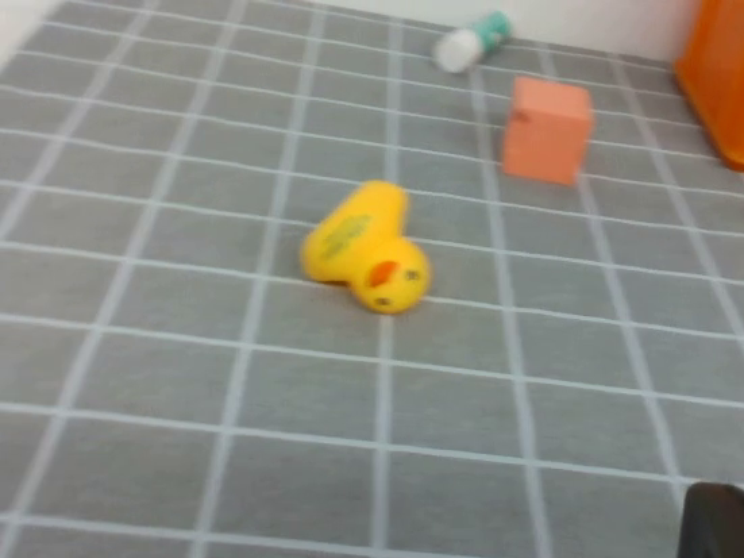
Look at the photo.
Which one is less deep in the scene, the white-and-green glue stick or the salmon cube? the salmon cube
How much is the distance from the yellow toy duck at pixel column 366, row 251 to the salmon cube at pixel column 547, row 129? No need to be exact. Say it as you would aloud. six inches
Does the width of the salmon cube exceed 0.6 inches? yes
